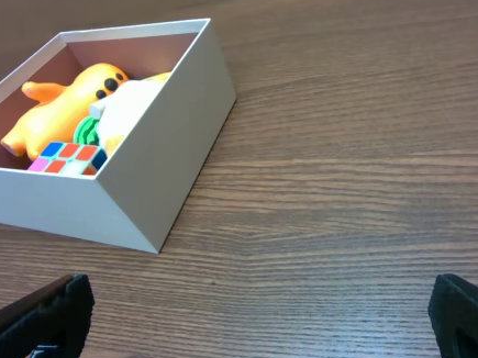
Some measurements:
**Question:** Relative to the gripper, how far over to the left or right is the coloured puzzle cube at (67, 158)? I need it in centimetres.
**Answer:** About 15.3 centimetres to the left, I think.

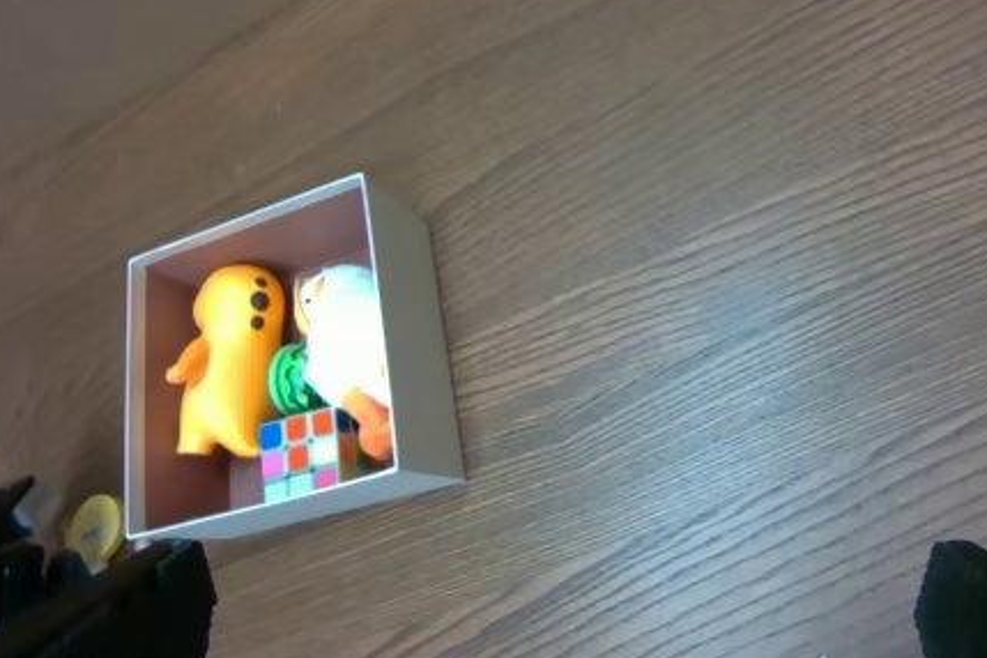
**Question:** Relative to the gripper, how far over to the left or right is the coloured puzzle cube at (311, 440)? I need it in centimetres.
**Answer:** About 15.4 centimetres to the left, I think.

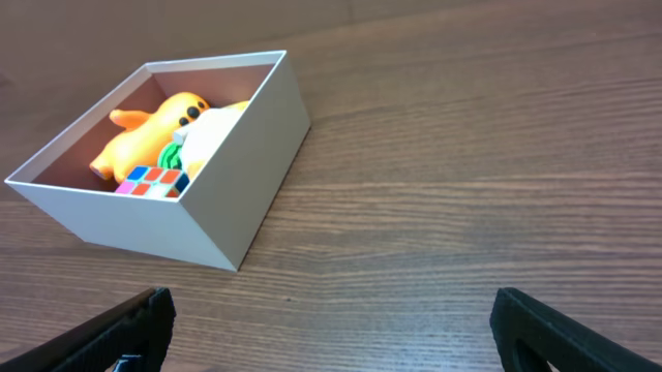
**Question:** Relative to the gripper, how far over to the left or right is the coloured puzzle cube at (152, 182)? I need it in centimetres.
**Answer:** About 15.1 centimetres to the left, I think.

